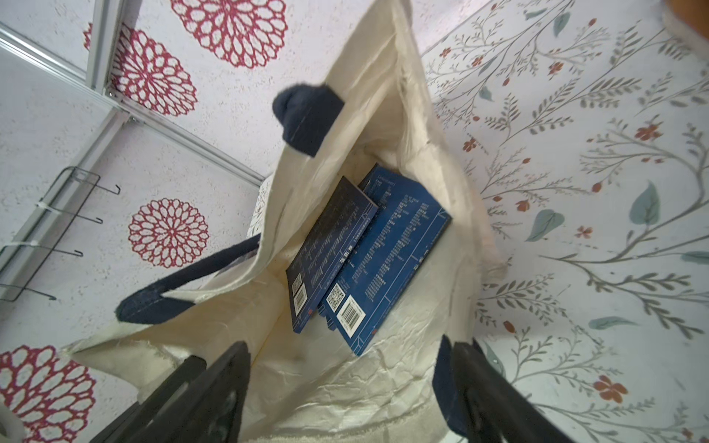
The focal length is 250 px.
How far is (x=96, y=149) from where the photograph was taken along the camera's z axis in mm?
550

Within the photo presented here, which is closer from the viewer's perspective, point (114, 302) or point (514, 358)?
point (514, 358)

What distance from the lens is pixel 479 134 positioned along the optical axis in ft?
0.995

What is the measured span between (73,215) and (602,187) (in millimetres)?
827

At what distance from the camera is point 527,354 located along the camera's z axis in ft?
0.645

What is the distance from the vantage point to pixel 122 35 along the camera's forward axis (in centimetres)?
49.3

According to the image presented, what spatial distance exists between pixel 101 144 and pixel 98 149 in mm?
15

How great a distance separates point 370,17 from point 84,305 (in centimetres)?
70.2

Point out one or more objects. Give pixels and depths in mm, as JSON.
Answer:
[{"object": "brighter blue book", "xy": [387, 261], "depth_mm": 287}, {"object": "darker book", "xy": [330, 245], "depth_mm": 339}]

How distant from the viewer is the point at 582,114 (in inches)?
9.17

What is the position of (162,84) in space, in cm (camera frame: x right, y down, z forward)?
(-44.1, -28.9, 57.8)

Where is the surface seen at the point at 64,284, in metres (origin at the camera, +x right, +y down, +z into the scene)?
(-0.553, 0.121, 0.478)

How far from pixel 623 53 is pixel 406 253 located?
26.6cm

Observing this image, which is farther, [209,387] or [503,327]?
[503,327]

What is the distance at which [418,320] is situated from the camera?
0.819ft

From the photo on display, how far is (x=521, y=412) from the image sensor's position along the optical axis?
6.4 centimetres

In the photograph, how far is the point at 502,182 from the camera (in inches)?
10.30

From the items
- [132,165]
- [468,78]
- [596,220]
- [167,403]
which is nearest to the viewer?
[167,403]
